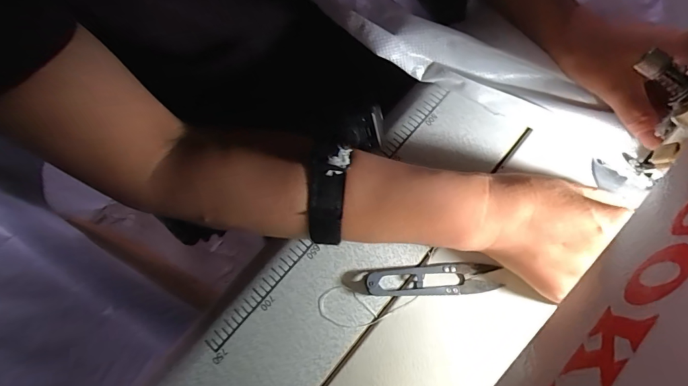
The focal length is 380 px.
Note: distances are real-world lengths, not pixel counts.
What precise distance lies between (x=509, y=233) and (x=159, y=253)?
101.4cm

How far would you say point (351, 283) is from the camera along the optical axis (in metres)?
0.287

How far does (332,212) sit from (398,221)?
0.043 meters

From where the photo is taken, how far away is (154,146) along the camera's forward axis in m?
0.241

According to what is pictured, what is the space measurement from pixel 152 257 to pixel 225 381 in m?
0.823

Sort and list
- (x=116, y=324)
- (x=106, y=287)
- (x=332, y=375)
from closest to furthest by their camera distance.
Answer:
(x=332, y=375), (x=116, y=324), (x=106, y=287)

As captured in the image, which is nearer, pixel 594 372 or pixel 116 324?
pixel 594 372

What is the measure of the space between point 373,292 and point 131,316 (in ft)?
1.280

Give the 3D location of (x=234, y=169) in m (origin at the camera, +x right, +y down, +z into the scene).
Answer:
(-0.071, -0.015, 0.242)

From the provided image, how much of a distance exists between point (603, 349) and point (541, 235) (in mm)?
154

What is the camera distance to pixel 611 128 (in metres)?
0.312

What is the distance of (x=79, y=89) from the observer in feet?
0.700

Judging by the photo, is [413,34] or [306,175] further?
[413,34]

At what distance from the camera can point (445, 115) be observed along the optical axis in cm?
32.9

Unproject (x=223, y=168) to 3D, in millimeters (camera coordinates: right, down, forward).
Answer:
(-78, -16, 242)

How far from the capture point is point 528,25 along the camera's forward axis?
31.6cm

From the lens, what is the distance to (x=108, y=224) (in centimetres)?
102.6

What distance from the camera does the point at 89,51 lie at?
0.221m

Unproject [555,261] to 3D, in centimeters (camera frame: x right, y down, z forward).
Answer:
(13.8, 4.5, 24.5)

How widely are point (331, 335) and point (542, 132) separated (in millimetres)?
243

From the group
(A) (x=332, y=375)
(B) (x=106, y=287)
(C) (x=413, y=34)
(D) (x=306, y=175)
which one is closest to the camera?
(D) (x=306, y=175)

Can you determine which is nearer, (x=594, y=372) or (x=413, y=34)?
(x=594, y=372)

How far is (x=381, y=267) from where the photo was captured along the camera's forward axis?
0.291 meters
